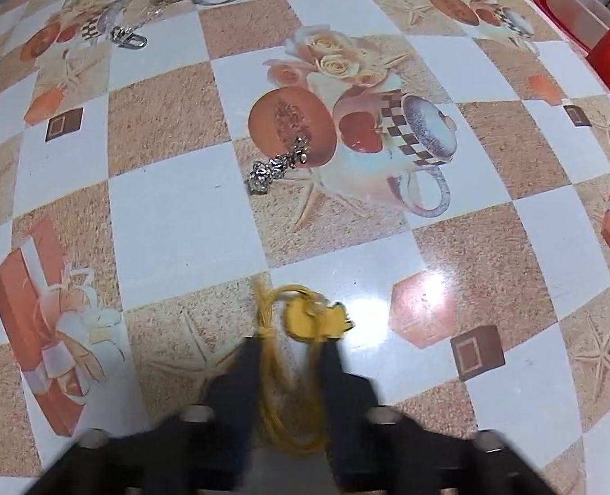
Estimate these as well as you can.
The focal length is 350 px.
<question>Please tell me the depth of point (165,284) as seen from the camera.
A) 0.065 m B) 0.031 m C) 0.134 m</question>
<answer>C</answer>
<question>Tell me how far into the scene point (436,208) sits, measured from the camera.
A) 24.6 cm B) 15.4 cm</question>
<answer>B</answer>
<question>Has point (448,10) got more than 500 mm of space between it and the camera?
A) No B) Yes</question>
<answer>A</answer>
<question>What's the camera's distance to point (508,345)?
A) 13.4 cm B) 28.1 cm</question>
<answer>A</answer>
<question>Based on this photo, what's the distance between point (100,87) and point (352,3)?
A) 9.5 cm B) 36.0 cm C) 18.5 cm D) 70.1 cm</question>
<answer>C</answer>
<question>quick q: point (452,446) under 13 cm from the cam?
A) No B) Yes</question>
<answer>B</answer>
